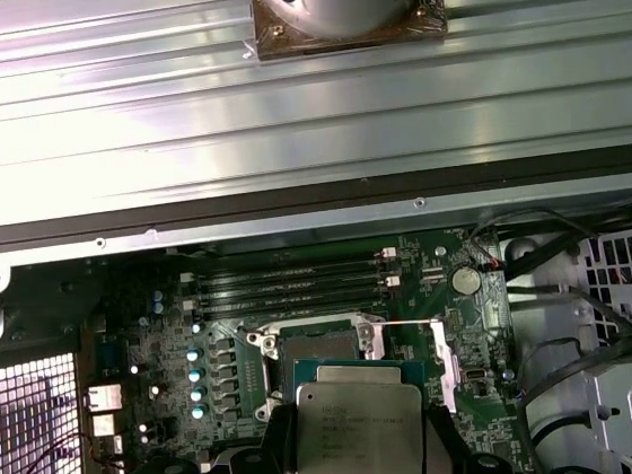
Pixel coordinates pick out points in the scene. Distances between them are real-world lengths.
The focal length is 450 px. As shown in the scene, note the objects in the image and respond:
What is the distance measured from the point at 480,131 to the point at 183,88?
0.247m

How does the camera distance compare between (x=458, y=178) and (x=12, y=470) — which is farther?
(x=12, y=470)

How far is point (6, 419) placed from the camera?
237 mm

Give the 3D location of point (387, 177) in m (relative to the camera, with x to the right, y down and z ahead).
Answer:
(0.030, -0.025, 0.189)

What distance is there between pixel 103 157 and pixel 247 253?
0.502ft

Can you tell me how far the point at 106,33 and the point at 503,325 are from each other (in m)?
0.404

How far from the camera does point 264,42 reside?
0.371m

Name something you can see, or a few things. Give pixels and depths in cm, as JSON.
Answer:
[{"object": "thin square silver-grey cpu", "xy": [358, 442], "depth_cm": 14.9}]

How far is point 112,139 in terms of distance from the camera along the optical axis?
1.228ft

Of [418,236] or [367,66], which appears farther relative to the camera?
[367,66]

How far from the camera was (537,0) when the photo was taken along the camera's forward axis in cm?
37.2

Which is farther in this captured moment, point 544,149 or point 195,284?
point 544,149

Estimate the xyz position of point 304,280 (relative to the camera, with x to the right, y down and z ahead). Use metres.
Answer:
(-0.009, 0.032, 0.332)

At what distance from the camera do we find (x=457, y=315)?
0.326 metres

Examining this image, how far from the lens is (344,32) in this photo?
1.170 feet

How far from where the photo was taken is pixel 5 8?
395 mm

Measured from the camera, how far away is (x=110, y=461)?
30.9 centimetres

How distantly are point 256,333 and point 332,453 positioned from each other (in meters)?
0.185
